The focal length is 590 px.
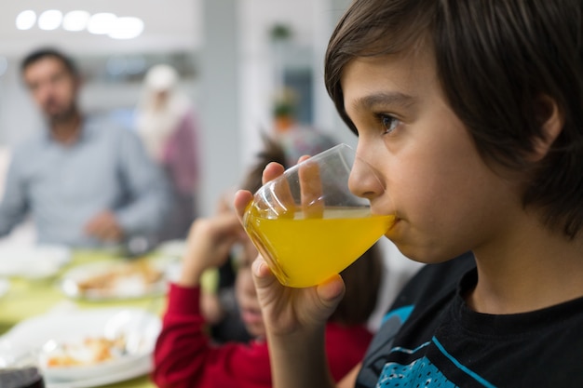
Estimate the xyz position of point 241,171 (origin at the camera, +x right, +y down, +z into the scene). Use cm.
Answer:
(-26, -12, 306)

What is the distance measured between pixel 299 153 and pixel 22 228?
189cm

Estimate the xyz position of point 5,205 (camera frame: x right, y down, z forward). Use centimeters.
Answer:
(-142, 6, 291)

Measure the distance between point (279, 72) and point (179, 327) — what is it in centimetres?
506

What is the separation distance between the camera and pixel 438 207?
25.4 inches

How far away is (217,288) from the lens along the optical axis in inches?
80.1

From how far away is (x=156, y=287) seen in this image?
1.81 metres

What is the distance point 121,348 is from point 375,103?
3.04 feet

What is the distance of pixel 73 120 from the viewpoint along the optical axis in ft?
9.95

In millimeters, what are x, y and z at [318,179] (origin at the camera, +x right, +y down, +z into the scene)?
(36, -20, 776)

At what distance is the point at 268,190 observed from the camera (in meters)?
0.77

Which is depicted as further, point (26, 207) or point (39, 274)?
point (26, 207)

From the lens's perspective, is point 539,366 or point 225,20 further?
point 225,20

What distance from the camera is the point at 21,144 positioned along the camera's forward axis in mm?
2967

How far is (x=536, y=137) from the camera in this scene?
61 cm

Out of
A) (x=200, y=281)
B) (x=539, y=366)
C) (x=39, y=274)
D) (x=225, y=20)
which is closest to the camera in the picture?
(x=539, y=366)

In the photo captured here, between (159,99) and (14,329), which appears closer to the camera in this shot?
(14,329)

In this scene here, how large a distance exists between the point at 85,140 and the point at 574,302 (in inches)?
109

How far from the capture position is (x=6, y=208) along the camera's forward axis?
9.56ft

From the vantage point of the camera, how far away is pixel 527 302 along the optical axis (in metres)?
0.68

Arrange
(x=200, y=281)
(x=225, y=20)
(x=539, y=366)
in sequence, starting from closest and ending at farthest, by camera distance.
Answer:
(x=539, y=366) < (x=200, y=281) < (x=225, y=20)

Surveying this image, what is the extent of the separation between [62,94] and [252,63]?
3368 mm

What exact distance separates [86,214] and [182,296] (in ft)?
5.82
